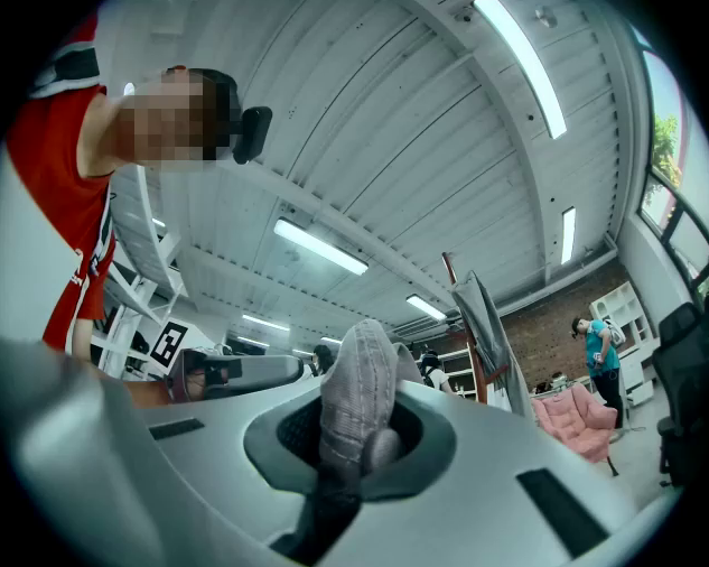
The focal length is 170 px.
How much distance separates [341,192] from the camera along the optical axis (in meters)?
1.627

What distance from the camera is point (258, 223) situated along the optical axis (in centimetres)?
195.5

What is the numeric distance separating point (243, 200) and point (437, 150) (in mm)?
2099

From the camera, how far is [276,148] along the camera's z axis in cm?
125.0

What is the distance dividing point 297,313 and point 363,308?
161.4 centimetres

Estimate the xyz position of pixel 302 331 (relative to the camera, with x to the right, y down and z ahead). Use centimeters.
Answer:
(-145.6, 134.1, 456.4)

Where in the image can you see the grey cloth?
(358, 388)

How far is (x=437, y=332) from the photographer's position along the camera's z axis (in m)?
3.825

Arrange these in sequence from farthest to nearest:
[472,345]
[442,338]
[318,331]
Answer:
[318,331]
[442,338]
[472,345]

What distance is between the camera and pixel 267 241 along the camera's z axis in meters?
2.197

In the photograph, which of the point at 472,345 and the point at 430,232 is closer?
the point at 472,345

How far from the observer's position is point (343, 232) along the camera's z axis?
187.7 centimetres

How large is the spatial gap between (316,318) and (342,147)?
3.622 m

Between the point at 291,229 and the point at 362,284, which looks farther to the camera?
the point at 362,284

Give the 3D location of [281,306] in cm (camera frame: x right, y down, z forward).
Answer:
(-167.4, 52.4, 369.6)

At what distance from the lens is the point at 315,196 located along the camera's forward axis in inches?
65.36

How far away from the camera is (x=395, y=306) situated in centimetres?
347.3

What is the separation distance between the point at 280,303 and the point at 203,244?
6.351 feet
